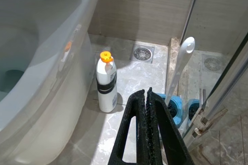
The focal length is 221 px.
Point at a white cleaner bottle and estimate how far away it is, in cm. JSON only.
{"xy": [106, 83], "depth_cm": 63.5}
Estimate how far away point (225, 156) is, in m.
0.625
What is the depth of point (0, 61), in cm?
57.6
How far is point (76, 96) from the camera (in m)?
0.663
